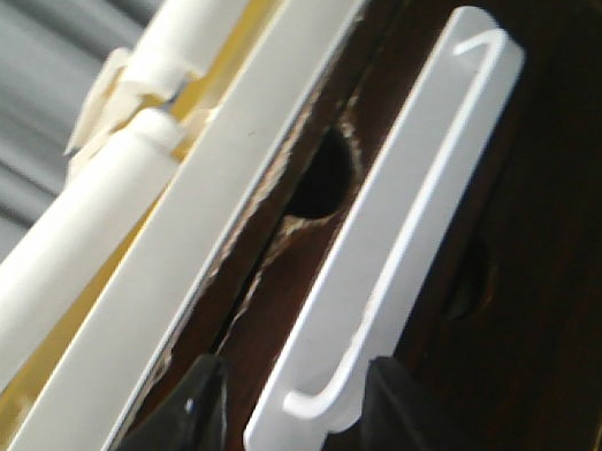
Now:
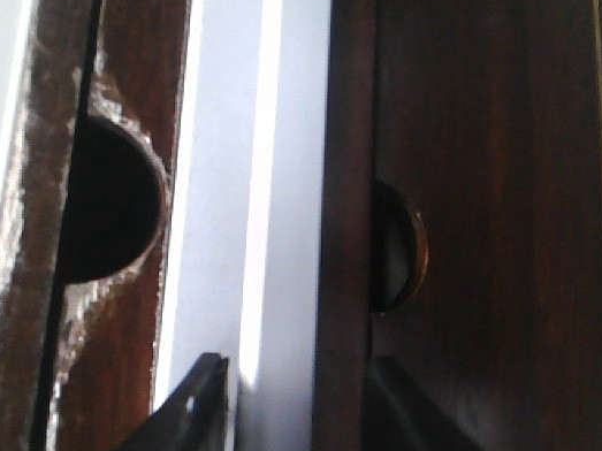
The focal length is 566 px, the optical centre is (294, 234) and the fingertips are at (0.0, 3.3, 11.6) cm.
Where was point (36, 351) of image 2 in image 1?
[262, 240]
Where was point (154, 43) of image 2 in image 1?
[384, 101]
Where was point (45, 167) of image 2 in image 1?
[304, 146]
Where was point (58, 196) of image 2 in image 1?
[303, 164]
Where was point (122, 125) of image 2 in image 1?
[349, 140]
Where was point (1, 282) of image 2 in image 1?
[262, 196]
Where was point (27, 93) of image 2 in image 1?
[312, 103]
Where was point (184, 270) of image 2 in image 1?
[351, 234]
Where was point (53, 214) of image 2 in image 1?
[298, 173]
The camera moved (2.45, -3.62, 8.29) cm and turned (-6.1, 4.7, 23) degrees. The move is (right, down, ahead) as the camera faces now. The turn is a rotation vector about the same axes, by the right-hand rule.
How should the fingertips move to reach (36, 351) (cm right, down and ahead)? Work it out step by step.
In image 1: (262, 240)
Lens distortion: small
With the camera's turn undone = (262, 240) rotated by (6.1, -4.7, -23) degrees = (209, 202)
Shift in x = 209 - 36 = 173 px
Pixels from centre = 209 - 294 = -85 px
Depth = (focal length * move right - pixels from centre * move ahead) / shift = (566 * 2.45 - (-85) * 8.29) / 173 = (1386.7 - (-704.65)) / 173 = 2091.35 / 173 = 12.1 cm
Right of the camera = (x - centre x) * depth / focal length = (36 - 294) * 12.1 / 566 = -5.5 cm
Down from the camera = (y - centre y) * depth / focal length = (351 - 234) * 12.1 / 566 = 2.5 cm
Offset = (right, down, depth) - fingertips = (-5.5, 2.5, 12.1) - (0.0, 3.3, 11.6) = (-5.5, -0.8, 0.5) cm
Between the fingers? no
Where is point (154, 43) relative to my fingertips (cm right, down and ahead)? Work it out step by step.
In image 1: (384, 101)
Lens distortion: small
With the camera's turn undone = (384, 101) rotated by (6.1, -4.7, -23) degrees = (268, 22)
Shift in x = 268 - 154 = 114 px
Pixels from centre = 268 - 294 = -26 px
Depth = (focal length * move right - pixels from centre * move ahead) / shift = (566 * 2.45 - (-26) * 8.29) / 114 = (1386.7 - (-215.54)) / 114 = 1602.24 / 114 = 14.1 cm
Right of the camera = (x - centre x) * depth / focal length = (154 - 294) * 14.1 / 566 = -3.5 cm
Down from the camera = (y - centre y) * depth / focal length = (43 - 234) * 14.1 / 566 = -4.8 cm
Offset = (right, down, depth) - fingertips = (-3.5, -4.8, 14.1) - (0.0, 3.3, 11.6) = (-3.5, -8.1, 2.5) cm
Between the fingers? no
